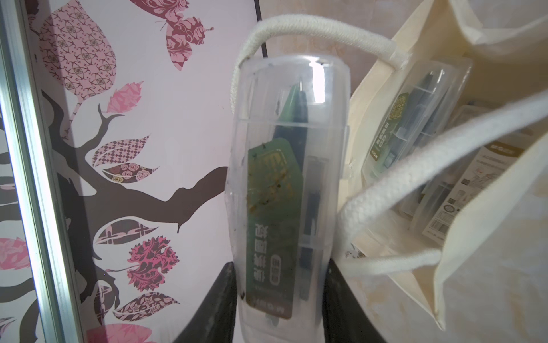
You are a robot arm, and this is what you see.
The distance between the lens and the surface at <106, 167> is 12.9 inches.
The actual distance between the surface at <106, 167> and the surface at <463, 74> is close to 19.3 inches.
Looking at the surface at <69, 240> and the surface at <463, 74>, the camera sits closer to the surface at <463, 74>.
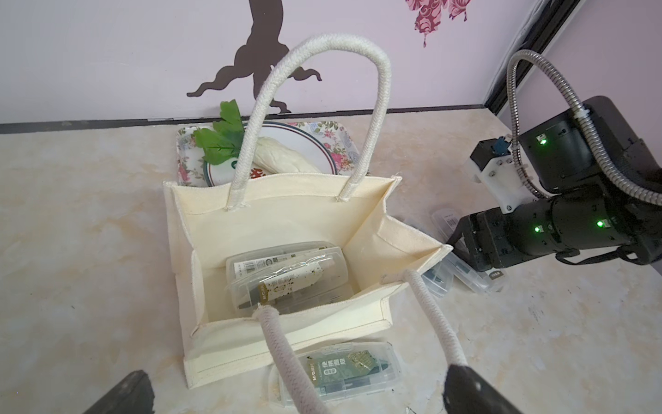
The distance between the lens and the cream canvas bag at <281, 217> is 12.9 inches.
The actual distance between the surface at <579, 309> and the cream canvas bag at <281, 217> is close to 17.9 inches.
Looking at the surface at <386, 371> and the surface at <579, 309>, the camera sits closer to the surface at <386, 371>.
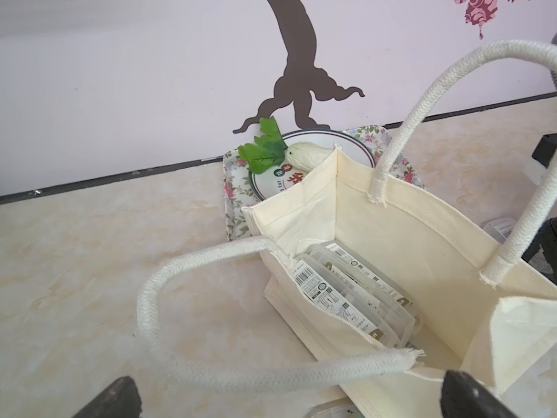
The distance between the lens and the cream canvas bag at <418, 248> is 11.9 inches.
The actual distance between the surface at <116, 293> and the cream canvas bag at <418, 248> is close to 14.3 inches.
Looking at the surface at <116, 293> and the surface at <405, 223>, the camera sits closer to the surface at <405, 223>.
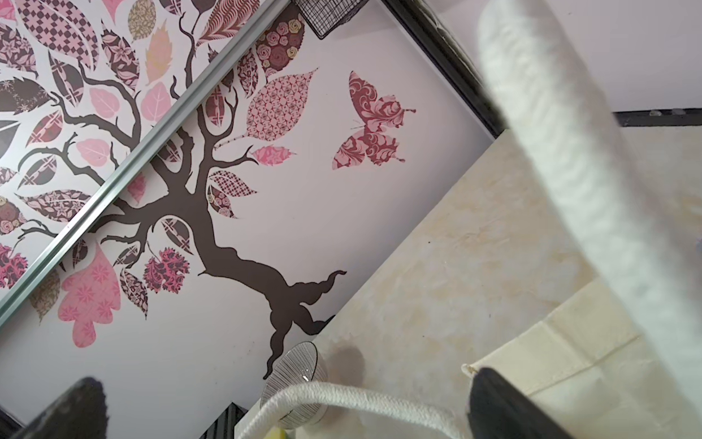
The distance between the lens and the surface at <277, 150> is 27.2 inches.
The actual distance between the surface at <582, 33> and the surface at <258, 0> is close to 19.2 inches.
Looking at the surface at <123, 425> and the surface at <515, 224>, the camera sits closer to the surface at <515, 224>.
